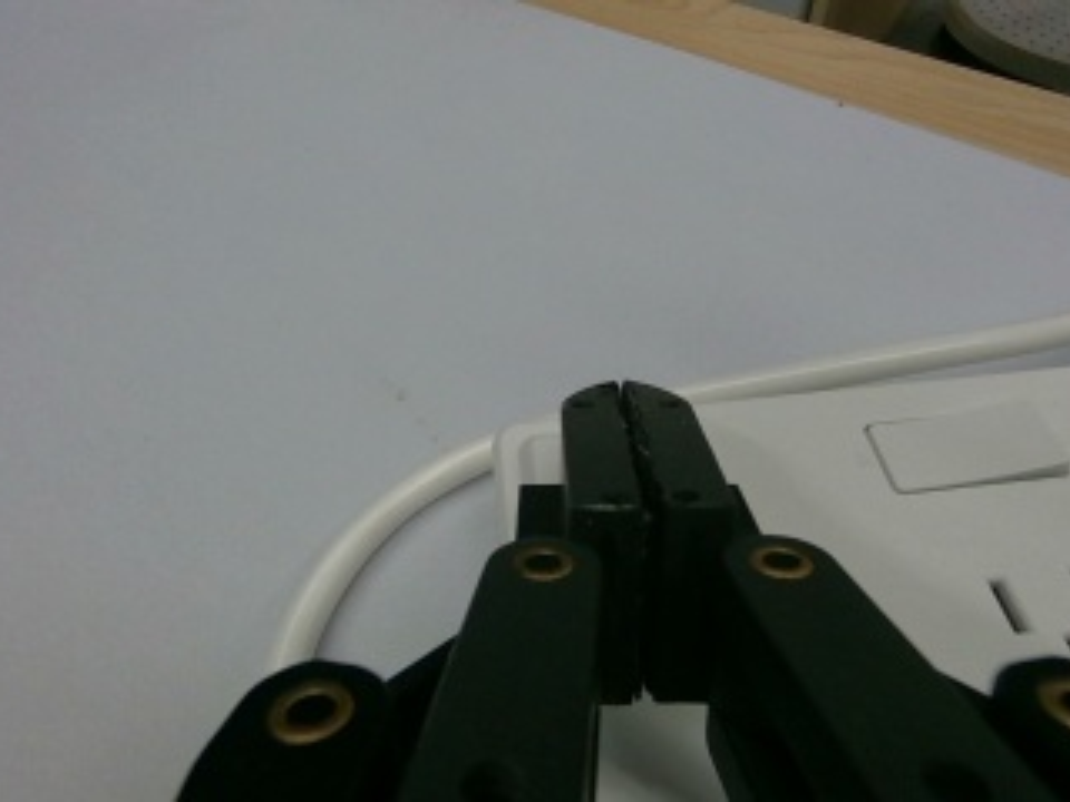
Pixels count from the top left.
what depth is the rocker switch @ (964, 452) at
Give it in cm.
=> The range from the camera to the rocker switch @ (964, 452) is 11.6 cm.
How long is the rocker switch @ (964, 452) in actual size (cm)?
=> End to end, the rocker switch @ (964, 452) spans about 2.9 cm.
